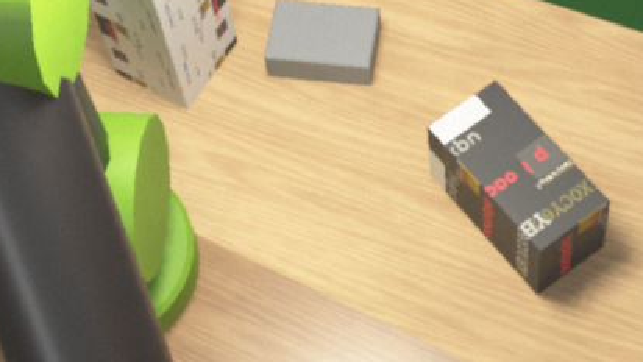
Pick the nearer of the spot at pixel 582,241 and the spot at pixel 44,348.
the spot at pixel 44,348

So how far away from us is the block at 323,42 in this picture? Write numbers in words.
one hundred twenty-four centimetres

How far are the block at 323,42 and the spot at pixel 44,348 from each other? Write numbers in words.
forty-five centimetres

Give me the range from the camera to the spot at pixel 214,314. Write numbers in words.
one hundred eighteen centimetres

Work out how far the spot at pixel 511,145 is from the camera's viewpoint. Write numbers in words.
one hundred fourteen centimetres

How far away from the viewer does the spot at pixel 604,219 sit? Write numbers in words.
one hundred thirteen centimetres

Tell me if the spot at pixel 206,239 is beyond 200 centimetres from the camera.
no

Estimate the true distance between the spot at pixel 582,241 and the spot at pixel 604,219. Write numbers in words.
two centimetres

